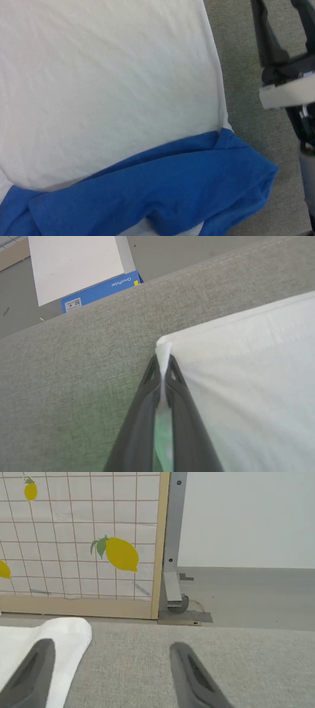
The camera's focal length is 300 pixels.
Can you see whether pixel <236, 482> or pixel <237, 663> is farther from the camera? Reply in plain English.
Farther: pixel <236, 482>
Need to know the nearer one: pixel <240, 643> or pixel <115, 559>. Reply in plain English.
Going with pixel <240, 643>.
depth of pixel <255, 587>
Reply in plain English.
That's 103.6 cm.
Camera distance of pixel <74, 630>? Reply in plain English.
Pixel <74, 630> sits about 25.2 cm away.
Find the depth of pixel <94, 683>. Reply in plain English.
Roughly 20.9 cm.
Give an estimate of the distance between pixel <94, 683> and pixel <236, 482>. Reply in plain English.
Straight line: 75.7 cm.
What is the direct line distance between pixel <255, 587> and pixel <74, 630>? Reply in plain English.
Approximately 87.1 cm.
